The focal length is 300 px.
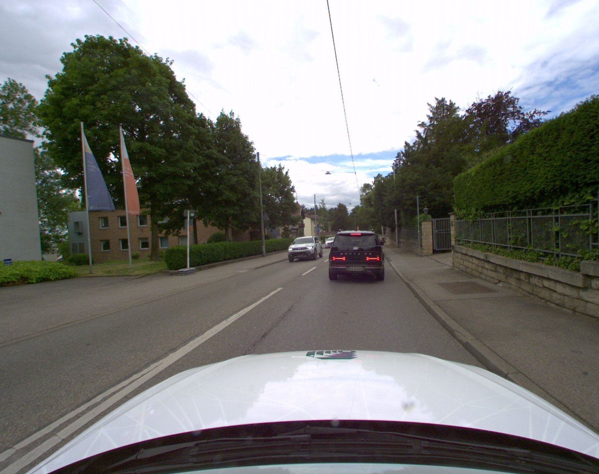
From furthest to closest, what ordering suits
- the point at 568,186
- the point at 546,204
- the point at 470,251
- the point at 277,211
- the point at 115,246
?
the point at 115,246, the point at 277,211, the point at 470,251, the point at 546,204, the point at 568,186

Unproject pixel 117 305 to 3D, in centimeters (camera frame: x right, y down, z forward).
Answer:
(-486, 182, 873)

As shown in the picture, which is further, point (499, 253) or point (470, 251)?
point (470, 251)

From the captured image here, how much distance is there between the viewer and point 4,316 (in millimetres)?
8124

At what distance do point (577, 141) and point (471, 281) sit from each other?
4.63m

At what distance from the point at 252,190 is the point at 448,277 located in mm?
17822

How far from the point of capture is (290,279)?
11.0 metres

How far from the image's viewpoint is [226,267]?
18.5 metres

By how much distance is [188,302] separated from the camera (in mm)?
8097

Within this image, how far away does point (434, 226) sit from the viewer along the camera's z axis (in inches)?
673

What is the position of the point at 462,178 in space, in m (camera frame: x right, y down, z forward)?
(5.18, -1.82, 9.20)

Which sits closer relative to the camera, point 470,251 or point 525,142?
point 525,142

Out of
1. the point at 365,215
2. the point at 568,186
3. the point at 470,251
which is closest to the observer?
the point at 568,186

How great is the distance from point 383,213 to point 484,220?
2758cm

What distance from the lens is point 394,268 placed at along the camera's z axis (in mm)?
13659

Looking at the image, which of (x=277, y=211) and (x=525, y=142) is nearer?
(x=525, y=142)

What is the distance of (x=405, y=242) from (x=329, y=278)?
1682cm

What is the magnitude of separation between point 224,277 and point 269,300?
6.81 metres

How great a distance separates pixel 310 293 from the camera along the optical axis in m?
8.14

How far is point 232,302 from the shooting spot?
7636mm

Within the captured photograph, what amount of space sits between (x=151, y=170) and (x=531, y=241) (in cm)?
1959

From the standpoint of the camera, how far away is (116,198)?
20.3 metres

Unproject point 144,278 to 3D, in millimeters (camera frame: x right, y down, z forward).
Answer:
(-6930, 1861, 14474)
